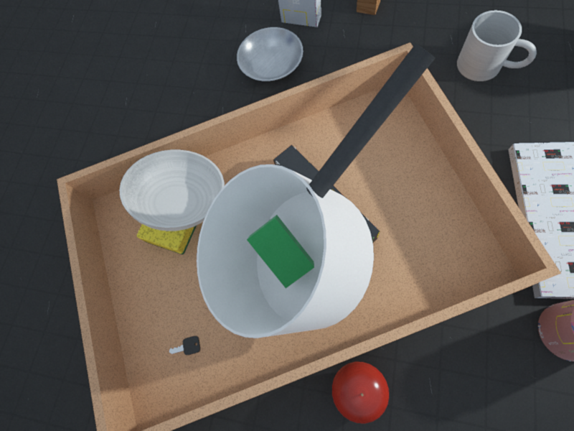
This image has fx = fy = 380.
(1) Which lies at a shorter distance from the camera: the surface at (513, 243) or the bowl at (270, 54)? Reply in plain English.
Solution: The surface at (513, 243), it seems.
(2) Say which is more distant from the camera: the surface at (190, 414) or the pot at (281, 193). Reply in plain English.
Solution: It's the pot at (281, 193).
(3) For my depth test, please say which of the surface at (389, 118) and the block at (281, 251) is the farther object. Reply in plain English.
Solution: My answer is the surface at (389, 118).
(4) Which of the surface at (361, 269) or the surface at (537, 319) is the shorter distance from the camera? Reply in plain English.
Solution: The surface at (361, 269) is nearer the lens.
(5) Distance of the block at (281, 251) relative to the key at (188, 346)? Reply in plain English.
Solution: That's roughly 20.9 cm.
(6) Give me the depth of the key at (188, 346). Reply in plain English.
Solution: The depth is 55.4 cm.
(7) Need depth of the surface at (412, 128) from the camera. Reply in plain English.
Solution: 63.6 cm from the camera.
